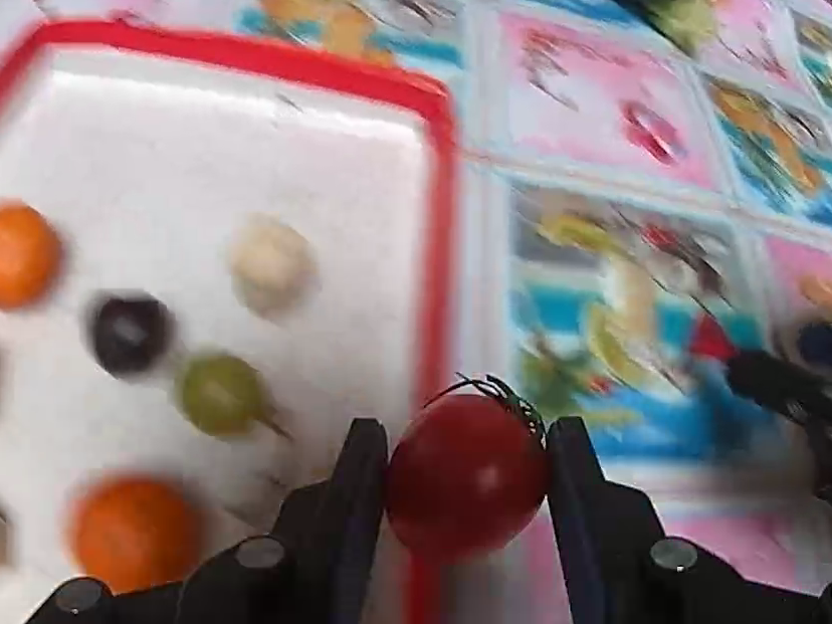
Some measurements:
true distance the tomato at 469,474 to the red-rimmed white tray at 146,139	202 millimeters.
the tomato at 469,474 grasp width	36 millimeters.
